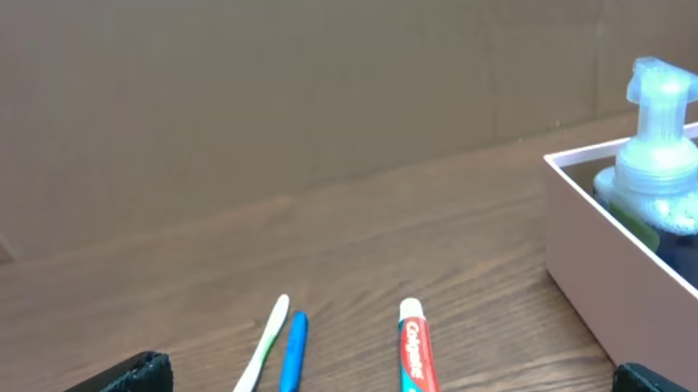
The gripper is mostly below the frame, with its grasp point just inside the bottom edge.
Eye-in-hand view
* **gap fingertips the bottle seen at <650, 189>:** 22.1 centimetres.
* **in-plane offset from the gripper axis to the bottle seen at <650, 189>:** 14.5 centimetres right; 2.6 centimetres down.
